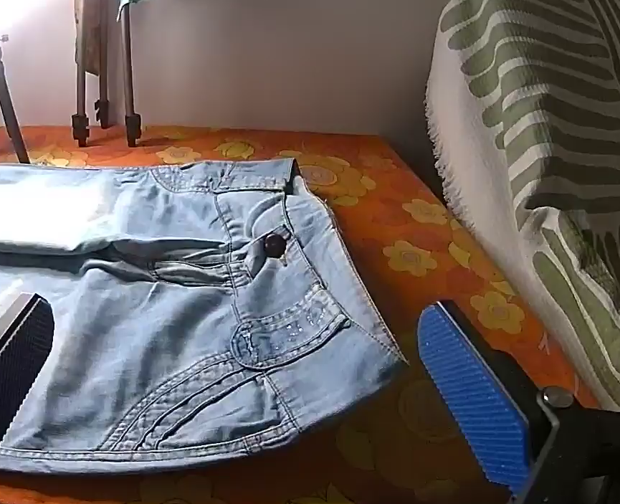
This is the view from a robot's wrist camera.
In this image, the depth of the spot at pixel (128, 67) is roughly 56.6 centimetres.
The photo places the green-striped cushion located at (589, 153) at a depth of 58.2 centimetres.
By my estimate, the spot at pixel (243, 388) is 30.3 centimetres from the camera.
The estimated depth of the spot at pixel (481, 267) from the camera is 51.5 centimetres.
